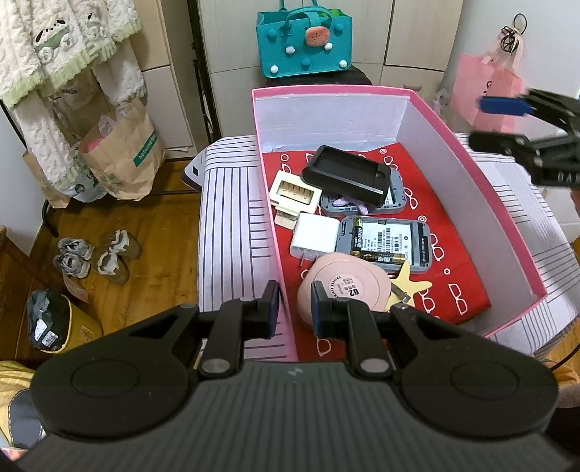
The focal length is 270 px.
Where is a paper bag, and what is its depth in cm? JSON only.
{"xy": [125, 161], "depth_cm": 84.6}
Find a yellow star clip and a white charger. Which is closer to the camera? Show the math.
Yellow star clip: at (407, 287), depth: about 22.6 cm
White charger: at (315, 236), depth: about 25.9 cm
Compare the depths: 22.6 < 25.9
Closer: yellow star clip
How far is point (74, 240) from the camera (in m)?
0.965
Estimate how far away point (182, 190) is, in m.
1.160
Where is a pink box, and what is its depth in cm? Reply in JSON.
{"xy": [301, 117], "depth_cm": 31.0}
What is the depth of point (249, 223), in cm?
30.2
